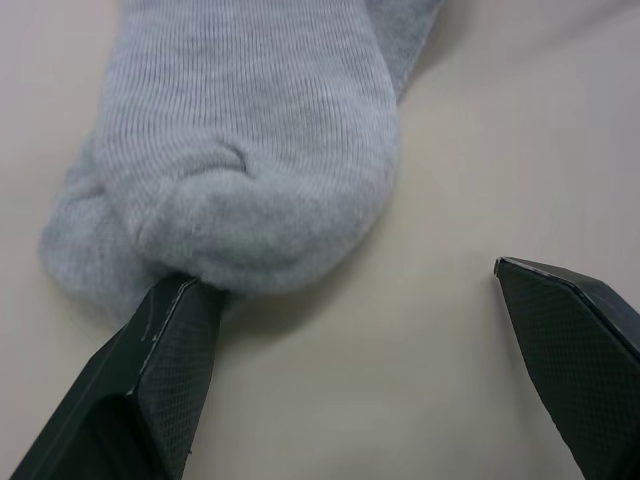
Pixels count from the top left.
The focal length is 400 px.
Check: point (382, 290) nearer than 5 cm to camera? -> No
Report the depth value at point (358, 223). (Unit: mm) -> 89
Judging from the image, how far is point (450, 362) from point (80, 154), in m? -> 0.102
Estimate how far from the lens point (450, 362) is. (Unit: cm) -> 9.5
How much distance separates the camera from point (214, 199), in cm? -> 8.0
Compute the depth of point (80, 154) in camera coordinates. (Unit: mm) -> 94
